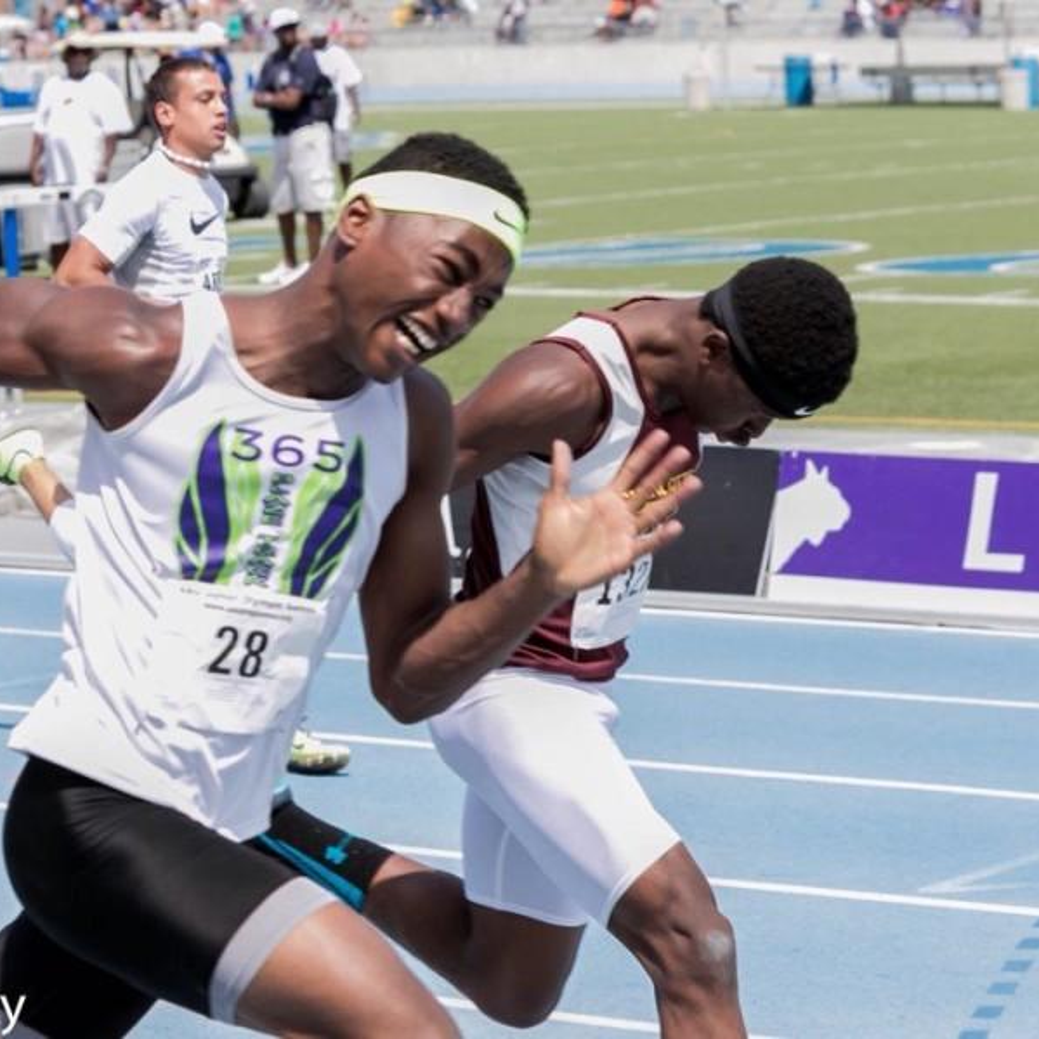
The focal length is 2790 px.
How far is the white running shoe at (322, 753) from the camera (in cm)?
885.9
